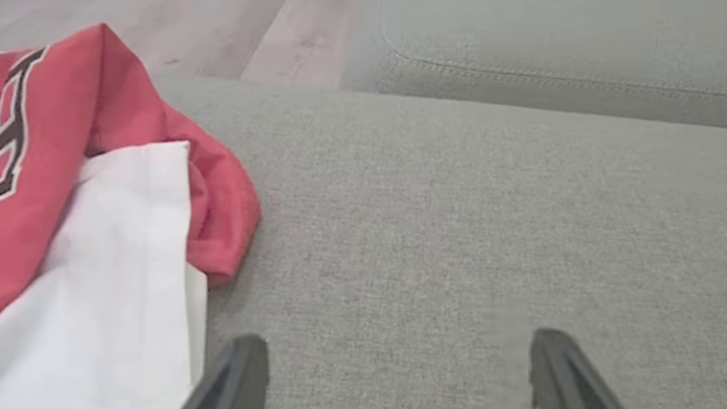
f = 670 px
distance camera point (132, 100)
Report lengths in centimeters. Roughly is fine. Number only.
27
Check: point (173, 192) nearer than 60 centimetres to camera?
yes
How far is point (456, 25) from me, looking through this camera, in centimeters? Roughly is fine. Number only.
64
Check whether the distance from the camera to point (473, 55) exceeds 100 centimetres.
no
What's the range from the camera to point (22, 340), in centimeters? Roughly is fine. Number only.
22
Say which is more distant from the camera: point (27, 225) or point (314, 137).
point (314, 137)
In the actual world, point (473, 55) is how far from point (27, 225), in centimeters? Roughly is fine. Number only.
45
